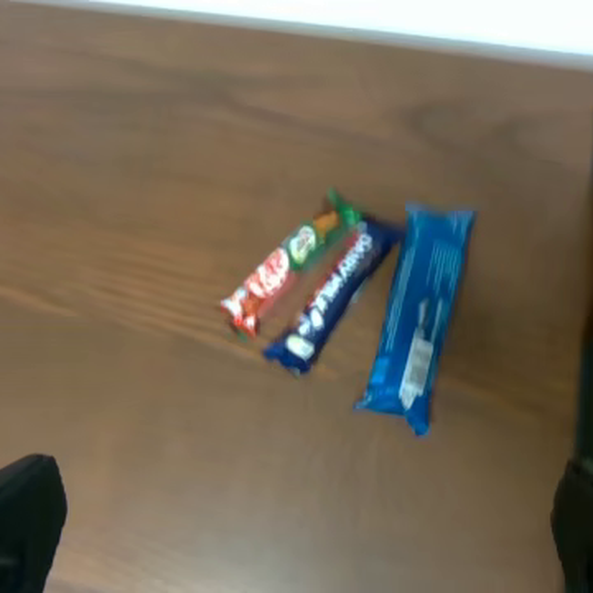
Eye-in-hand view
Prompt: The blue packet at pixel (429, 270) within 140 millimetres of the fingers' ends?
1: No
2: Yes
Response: 1

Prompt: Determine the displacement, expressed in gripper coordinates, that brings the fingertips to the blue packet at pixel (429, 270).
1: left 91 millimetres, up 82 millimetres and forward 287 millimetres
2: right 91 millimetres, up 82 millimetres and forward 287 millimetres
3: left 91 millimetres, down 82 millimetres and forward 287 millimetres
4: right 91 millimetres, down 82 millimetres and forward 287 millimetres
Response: 4

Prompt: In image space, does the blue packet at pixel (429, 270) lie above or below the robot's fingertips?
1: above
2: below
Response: 1

